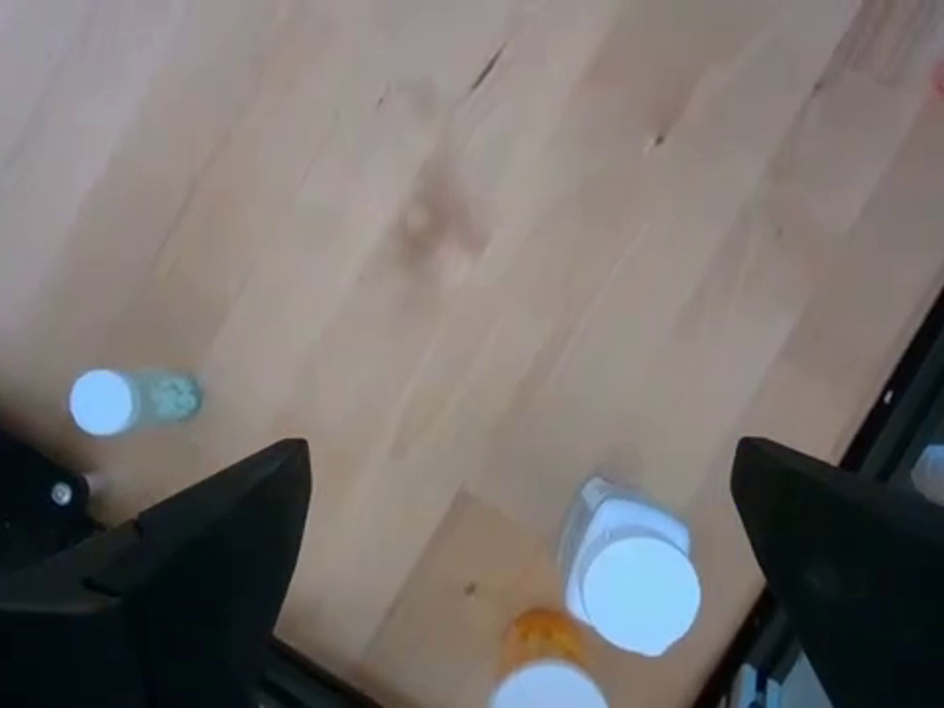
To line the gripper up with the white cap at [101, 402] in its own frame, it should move 153 mm left and 46 mm down.
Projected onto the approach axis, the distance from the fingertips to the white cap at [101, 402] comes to 134 mm.
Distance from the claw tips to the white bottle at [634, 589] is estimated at 129 mm.
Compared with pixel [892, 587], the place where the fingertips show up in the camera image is higher.
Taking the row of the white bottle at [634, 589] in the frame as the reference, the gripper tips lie above it.
